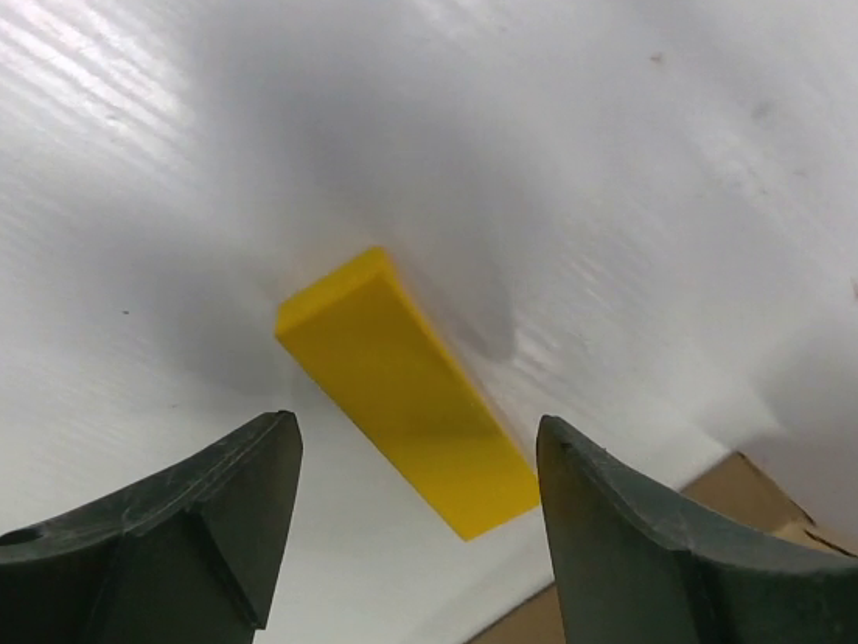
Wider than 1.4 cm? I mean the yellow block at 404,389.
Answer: Yes.
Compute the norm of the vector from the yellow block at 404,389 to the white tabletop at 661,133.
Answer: 8.2 cm.
